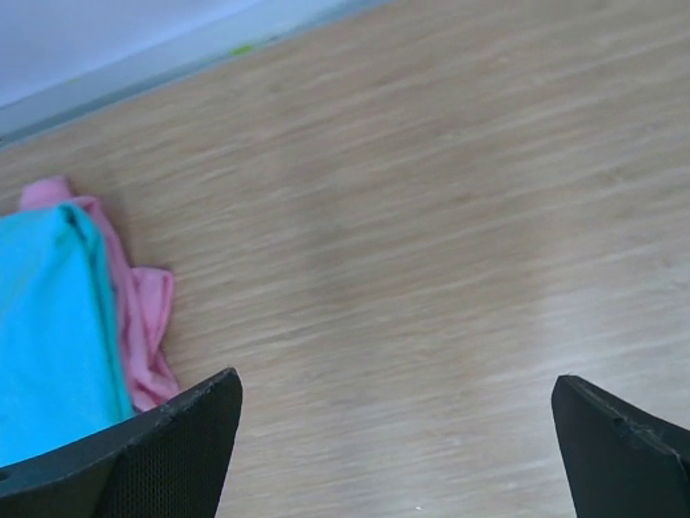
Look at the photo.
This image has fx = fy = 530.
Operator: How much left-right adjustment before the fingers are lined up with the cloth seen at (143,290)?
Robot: Roughly 0.207 m left for the cloth seen at (143,290).
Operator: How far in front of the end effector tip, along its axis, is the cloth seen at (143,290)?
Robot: 0.200 m forward.
